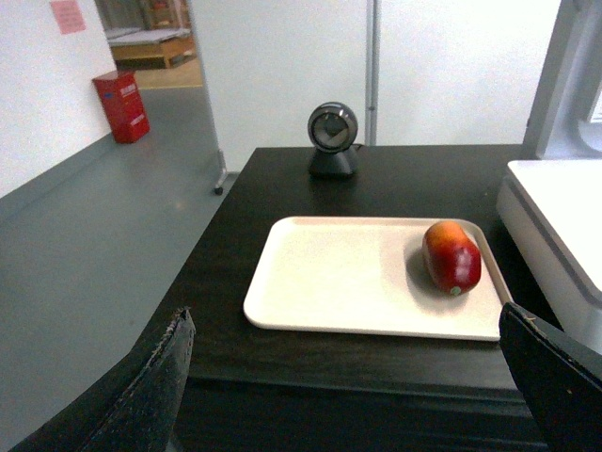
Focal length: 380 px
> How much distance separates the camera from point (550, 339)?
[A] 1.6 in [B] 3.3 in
[B]
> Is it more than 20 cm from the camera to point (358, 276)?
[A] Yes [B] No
[A]
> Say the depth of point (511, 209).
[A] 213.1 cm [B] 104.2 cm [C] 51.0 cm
[C]
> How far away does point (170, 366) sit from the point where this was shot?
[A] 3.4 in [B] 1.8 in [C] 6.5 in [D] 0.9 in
[A]
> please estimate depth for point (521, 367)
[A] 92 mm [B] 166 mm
[A]
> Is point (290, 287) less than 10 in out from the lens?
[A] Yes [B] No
[B]
